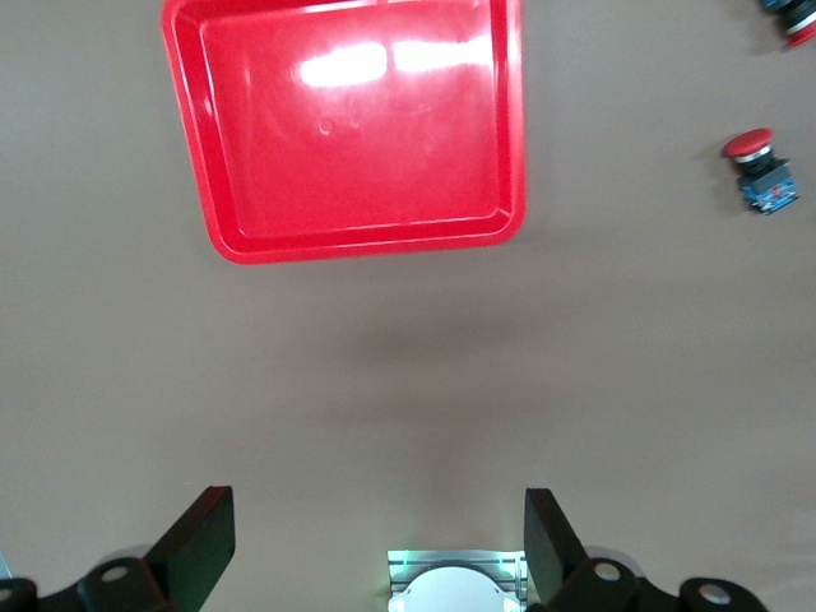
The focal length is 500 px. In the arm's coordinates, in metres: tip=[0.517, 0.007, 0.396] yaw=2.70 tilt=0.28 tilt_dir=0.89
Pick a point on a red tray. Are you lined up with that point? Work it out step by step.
Red tray: pixel (344, 129)
Spot straight below the gripper: (425, 242)
Gap right in the picture ≈ -0.083 m
Gap up in the picture ≈ 0.112 m
Picture right, in the arm's axes = (cos(yaw), sin(yaw)) = (cos(2.70), sin(2.70)) = (-0.904, 0.427)
Picture up, in the arm's axes = (-sin(yaw), cos(yaw)) = (-0.427, -0.904)
Move = gap right · picture right + gap up · picture up = -0.083 · (-0.904, 0.427) + 0.112 · (-0.427, -0.904) = (0.027, -0.137) m
New position = tip + move = (0.517, 0.007) + (0.027, -0.137) = (0.544, -0.130) m
Length of the move = √(0.027² + (-0.137)²) = 0.140 m
Lined up (within 0.02 m)? 0.140 ≥ 0.02, so no
